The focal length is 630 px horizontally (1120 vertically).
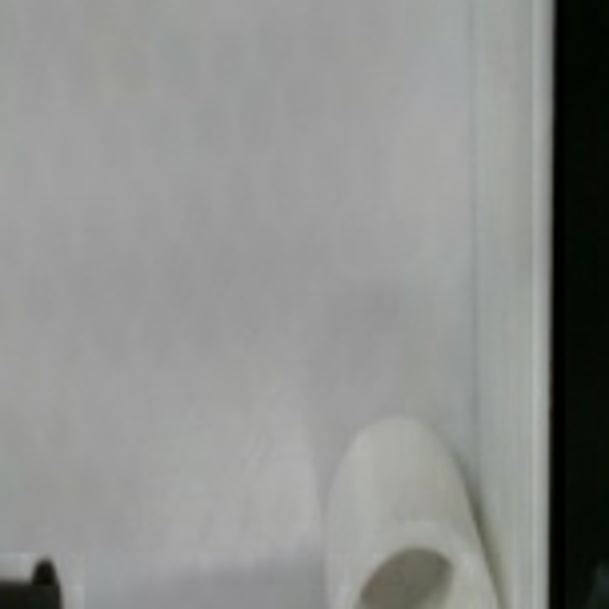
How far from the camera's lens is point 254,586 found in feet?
0.496

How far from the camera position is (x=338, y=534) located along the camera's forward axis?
13.5 centimetres

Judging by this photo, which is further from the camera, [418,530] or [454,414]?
[454,414]

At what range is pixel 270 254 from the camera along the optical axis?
0.136 meters

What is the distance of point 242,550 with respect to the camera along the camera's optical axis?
5.89 inches

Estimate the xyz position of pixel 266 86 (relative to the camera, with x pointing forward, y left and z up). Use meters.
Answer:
(0.130, 0.008, 0.025)

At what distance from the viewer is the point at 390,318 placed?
0.458 ft

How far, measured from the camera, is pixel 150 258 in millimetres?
136

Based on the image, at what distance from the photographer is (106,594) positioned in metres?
0.151

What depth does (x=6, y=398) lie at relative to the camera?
14.1 centimetres

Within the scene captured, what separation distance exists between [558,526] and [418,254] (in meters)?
0.052

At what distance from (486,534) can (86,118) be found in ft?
0.328

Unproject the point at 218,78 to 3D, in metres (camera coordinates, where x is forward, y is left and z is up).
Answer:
(0.129, 0.018, 0.026)

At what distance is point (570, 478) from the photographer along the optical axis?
150mm

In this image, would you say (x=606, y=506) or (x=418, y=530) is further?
(x=606, y=506)

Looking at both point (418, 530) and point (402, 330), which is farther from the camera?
point (402, 330)

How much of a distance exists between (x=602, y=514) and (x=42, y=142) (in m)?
0.135

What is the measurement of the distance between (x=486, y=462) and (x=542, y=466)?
2.1cm

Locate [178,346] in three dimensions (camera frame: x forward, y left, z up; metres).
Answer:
(0.140, 0.028, -0.005)
